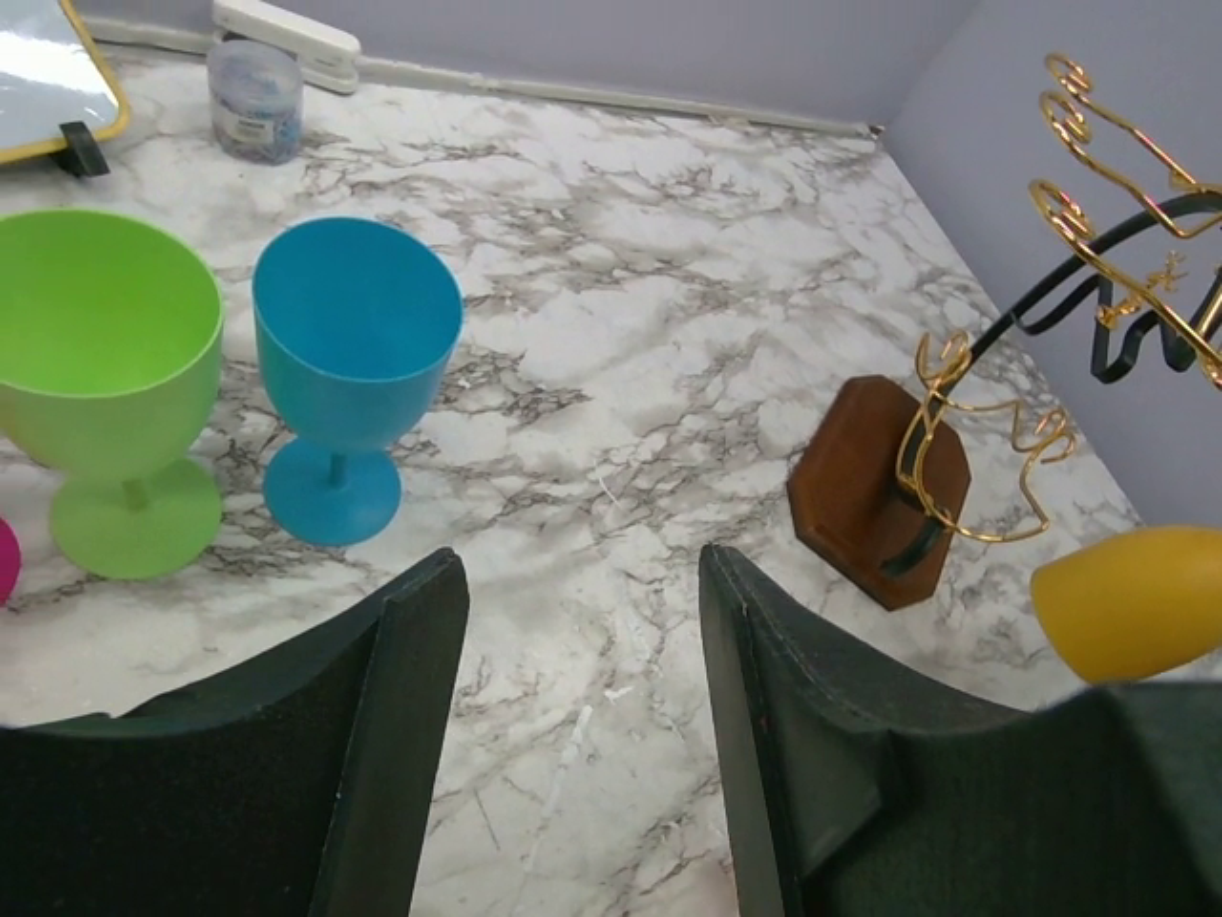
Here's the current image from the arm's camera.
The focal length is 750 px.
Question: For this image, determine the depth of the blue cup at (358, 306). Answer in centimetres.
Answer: Around 34.8 centimetres

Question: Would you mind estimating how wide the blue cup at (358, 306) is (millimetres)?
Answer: Around 70 millimetres

